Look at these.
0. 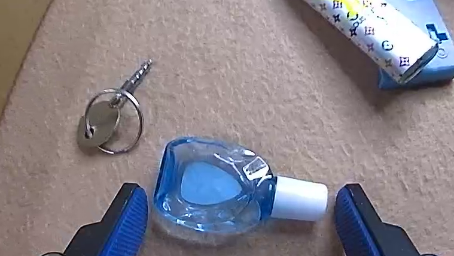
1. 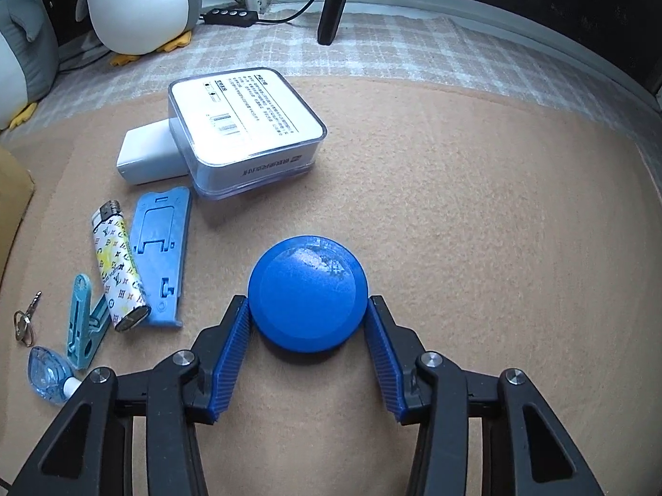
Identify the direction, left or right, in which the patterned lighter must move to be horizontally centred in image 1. right
